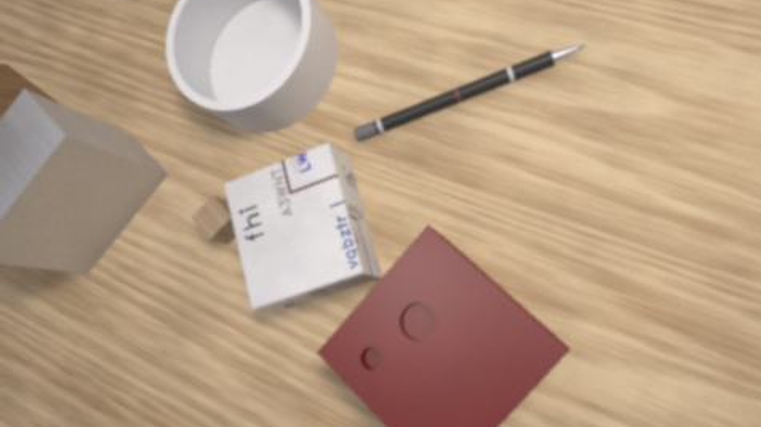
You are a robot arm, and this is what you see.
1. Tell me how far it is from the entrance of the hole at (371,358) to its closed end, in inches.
0.3 inches
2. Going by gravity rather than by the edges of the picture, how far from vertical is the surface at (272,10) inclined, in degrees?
90 deg
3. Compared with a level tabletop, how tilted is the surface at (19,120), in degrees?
0 deg
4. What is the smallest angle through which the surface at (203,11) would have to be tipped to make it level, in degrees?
90 deg
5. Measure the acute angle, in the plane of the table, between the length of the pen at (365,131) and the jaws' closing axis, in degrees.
16 deg
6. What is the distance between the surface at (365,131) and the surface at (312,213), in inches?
2.2 inches
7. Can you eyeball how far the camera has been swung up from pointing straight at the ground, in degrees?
22 deg
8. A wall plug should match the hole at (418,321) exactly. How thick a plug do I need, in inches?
0.7 inches
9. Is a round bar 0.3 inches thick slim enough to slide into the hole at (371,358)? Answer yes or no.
yes
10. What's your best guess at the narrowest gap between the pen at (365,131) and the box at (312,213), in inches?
0.4 inches
